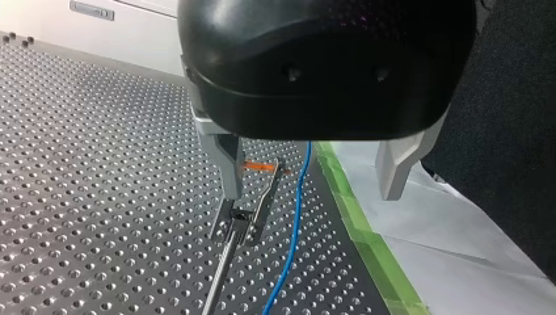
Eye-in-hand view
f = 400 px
**Tell me how far into the scene the point at column 297, row 66 sits, measured from the camera. [centimetres] Round it.**
About 8 centimetres

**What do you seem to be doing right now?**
Handling a metal tool

**Give me the direct distance from the point at column 150, row 22 to the point @ column 264, row 200. [centimetres] Round it.**
About 111 centimetres

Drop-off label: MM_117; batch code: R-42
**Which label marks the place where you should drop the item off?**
The drop-off label is MM_117.

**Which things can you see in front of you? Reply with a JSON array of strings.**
["gripper with grey fingers", "metal surface with rows of holes", "metal tool with a long rod", "blue cable", "orange strip", "green tape", "white sheet", "dark fabric-like surface"]

**Is the point at column 24, row 40 farther from the camera than the point @ column 264, row 200?**
Yes

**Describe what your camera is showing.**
A gripper with grey fingers is over a metal surface full of holes, with a metal rod-like tool by one finger, a blue cable nearby, and green tape along the edge of a white sheet.

